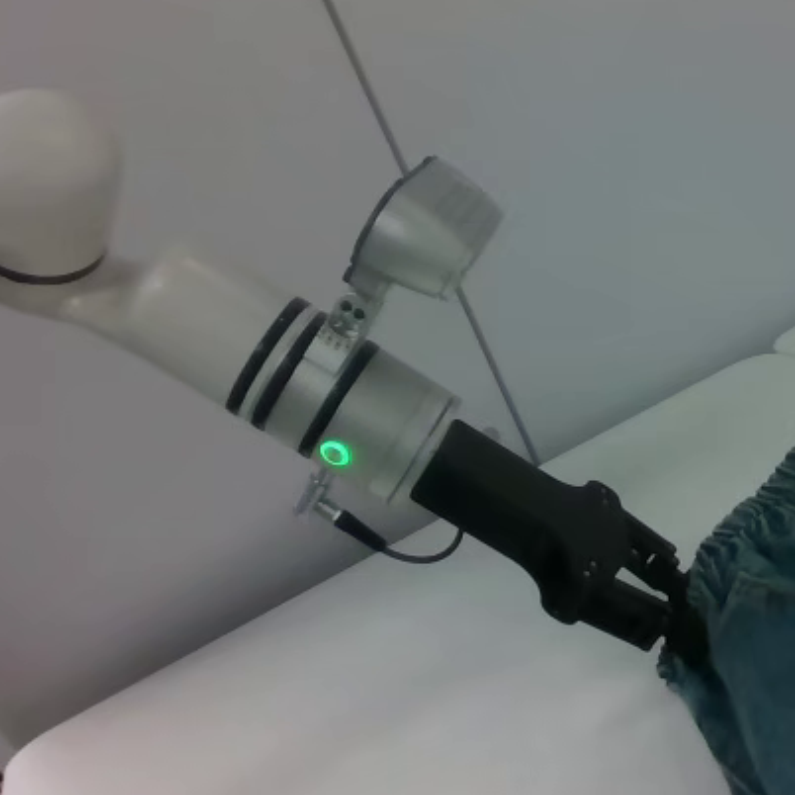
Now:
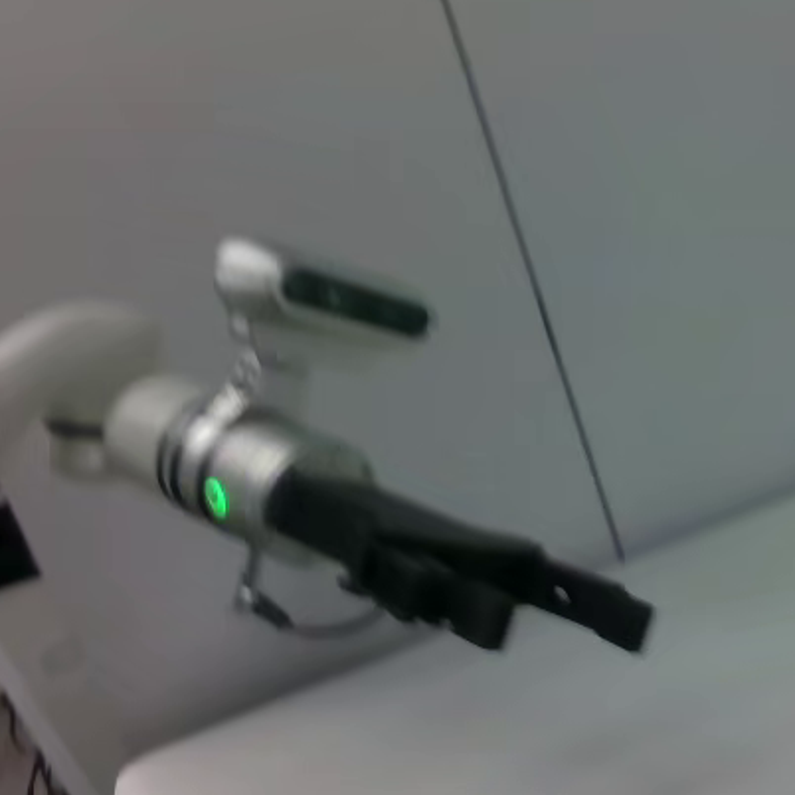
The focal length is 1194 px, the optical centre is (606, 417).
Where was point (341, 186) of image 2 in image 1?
[160, 86]
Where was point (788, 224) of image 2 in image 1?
[672, 79]
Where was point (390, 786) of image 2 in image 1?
[300, 738]
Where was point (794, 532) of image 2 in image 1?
[714, 413]
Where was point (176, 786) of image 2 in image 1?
[75, 766]
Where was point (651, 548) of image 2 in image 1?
[567, 448]
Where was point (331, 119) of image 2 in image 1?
[136, 9]
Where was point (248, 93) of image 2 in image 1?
out of view
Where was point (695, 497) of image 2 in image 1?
[607, 388]
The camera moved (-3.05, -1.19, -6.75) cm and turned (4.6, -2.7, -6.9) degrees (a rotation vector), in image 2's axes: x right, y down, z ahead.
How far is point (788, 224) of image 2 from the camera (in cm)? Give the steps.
In image 1: (672, 79)
Lens distortion: small
Corrected for the turn = (672, 79) rotated by (-4.6, 2.7, 6.9) degrees = (761, 192)
Disparity in y = 192 - 224 = -32 px
Pixels from centre = 192 - 417 = -225 px
Depth = (focal length * move down - pixels from centre * move ahead) / disparity = (1194 * (-1.19) - (-225) * (-6.75)) / (-32) = (-1420.86 - 1518.75) / (-32) = -2939.61 / (-32) = 91.9 cm
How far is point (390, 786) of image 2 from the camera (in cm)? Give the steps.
In image 1: (300, 738)
Lens distortion: small
Corrected for the turn = (300, 738) rotated by (-4.6, 2.7, 6.9) degrees = (310, 802)
Disparity in x = 310 - 390 = -80 px
Pixels from centre = 310 - 606 = -296 px
Depth = (focal length * move right - pixels from centre * move ahead) / disparity = (1194 * (-3.05) - (-296) * (-6.75)) / (-80) = (-3641.7 - 1998) / (-80) = -5639.7 / (-80) = 70.5 cm
